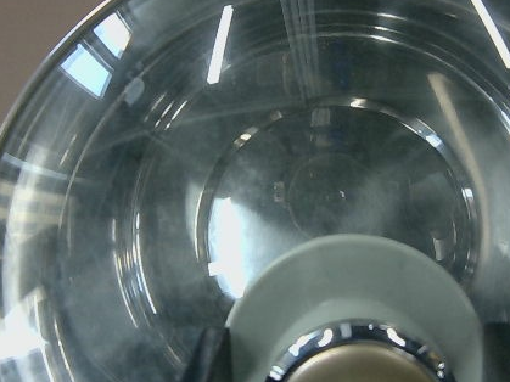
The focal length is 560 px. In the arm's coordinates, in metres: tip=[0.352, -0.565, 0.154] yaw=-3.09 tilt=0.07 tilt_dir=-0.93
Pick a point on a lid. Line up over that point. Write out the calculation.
Lid: at (240, 158)
Spot straight below the gripper: (354, 348)
Error right in the picture ≈ -0.051 m
Error up in the picture ≈ 0.047 m
Picture right, in the arm's axes = (cos(yaw), sin(yaw)) = (cos(-3.09), sin(-3.09)) = (-0.999, -0.052)
Picture up, in the arm's axes = (-sin(yaw), cos(yaw)) = (0.052, -0.999)
Move = error right × picture right + error up × picture up = -0.051 × (-0.999, -0.052) + 0.047 × (0.052, -0.999) = (0.053, -0.044) m
Target = tip + move = (0.352, -0.565) + (0.053, -0.044) = (0.405, -0.609) m
Length of the move = √(0.053² + (-0.044)²) = 0.069 m
Lined up before moving (within 0.02 m)? 0.069 ≥ 0.02, so no
